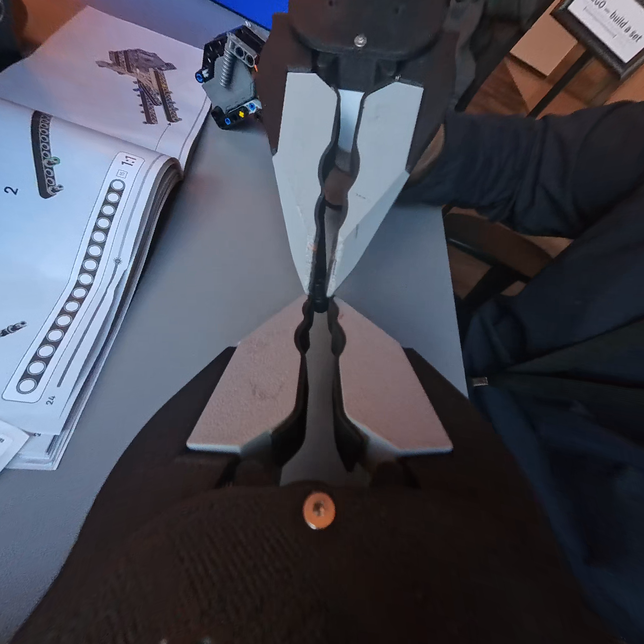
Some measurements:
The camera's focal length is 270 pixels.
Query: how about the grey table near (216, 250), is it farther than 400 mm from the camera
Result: nope
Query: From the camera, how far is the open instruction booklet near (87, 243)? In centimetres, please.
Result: approximately 14.6 cm
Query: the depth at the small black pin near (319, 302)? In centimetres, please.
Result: approximately 13.0 cm
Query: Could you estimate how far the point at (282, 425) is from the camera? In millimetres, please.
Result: approximately 69 mm
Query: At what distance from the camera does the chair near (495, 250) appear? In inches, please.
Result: approximately 17.5 in
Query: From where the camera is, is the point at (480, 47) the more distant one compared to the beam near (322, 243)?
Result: yep
